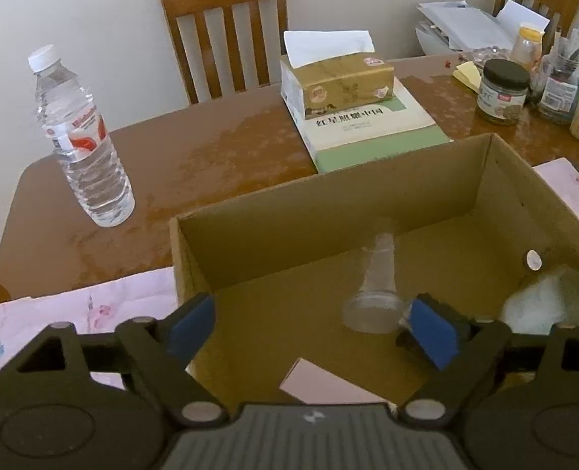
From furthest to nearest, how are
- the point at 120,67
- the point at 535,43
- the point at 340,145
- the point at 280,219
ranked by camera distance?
the point at 120,67
the point at 535,43
the point at 340,145
the point at 280,219

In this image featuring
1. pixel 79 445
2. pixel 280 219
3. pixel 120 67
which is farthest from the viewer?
pixel 120 67

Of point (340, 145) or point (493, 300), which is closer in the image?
point (493, 300)

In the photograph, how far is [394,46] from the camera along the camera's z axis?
125.8 cm

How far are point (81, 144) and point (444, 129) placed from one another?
0.448 meters

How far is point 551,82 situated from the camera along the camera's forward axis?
1.403 ft

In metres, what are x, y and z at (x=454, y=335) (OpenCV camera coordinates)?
(0.047, 0.030, 0.100)

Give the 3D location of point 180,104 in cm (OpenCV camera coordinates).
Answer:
(-37.9, -43.9, 121.2)

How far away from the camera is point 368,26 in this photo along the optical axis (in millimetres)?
1175

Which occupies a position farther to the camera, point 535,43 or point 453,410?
point 535,43

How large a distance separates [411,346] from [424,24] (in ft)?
4.075

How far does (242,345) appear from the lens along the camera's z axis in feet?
1.029

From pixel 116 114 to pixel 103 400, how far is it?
1314 millimetres

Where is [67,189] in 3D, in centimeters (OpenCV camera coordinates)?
(-31.8, -5.9, 47.5)

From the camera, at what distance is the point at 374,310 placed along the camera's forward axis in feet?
0.902

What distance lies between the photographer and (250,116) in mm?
530

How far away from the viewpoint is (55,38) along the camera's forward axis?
90.0cm

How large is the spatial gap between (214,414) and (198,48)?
120.1 centimetres

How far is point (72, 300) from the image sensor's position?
349 millimetres

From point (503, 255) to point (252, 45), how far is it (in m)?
1.040

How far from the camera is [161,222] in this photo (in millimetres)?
419

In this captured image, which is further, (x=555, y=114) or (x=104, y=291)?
(x=555, y=114)

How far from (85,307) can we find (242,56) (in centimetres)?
101.5
